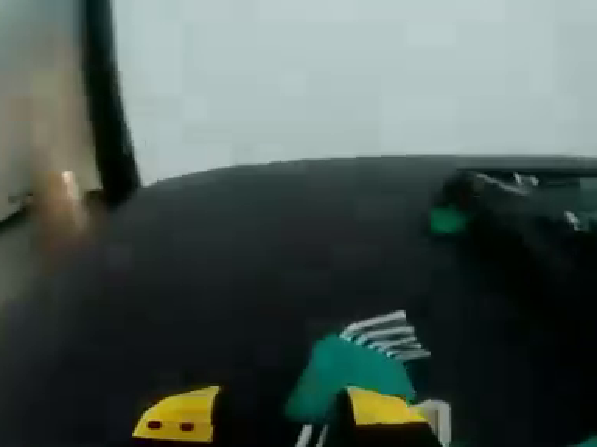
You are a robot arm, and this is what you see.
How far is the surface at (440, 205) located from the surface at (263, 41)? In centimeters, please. My estimate is 39.4 centimeters.
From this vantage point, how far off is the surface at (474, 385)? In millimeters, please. Roughly 115 millimeters from the viewpoint.
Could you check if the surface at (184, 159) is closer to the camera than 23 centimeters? No.
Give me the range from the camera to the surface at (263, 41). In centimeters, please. Roughly 48.4 centimeters.
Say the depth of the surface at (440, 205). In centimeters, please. Its depth is about 29.3 centimeters.
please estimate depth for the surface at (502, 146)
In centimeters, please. 53.2 centimeters.
